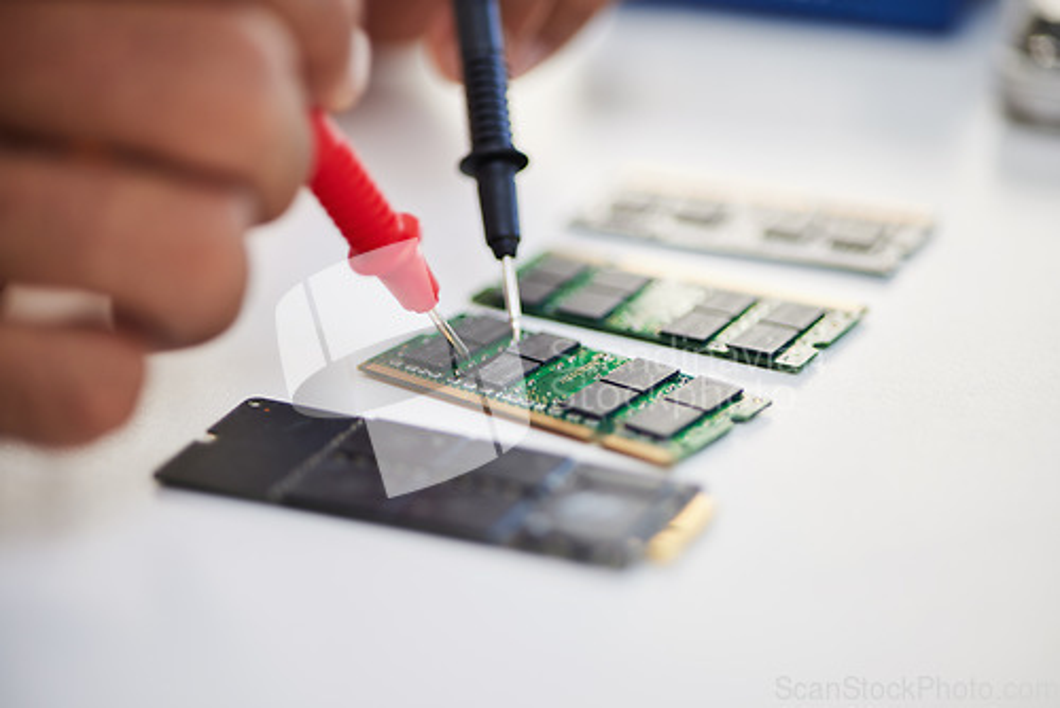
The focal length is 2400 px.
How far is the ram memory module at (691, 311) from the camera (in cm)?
45.8
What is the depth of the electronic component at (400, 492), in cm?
40.8
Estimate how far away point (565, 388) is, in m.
0.432
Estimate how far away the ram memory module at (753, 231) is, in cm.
49.8
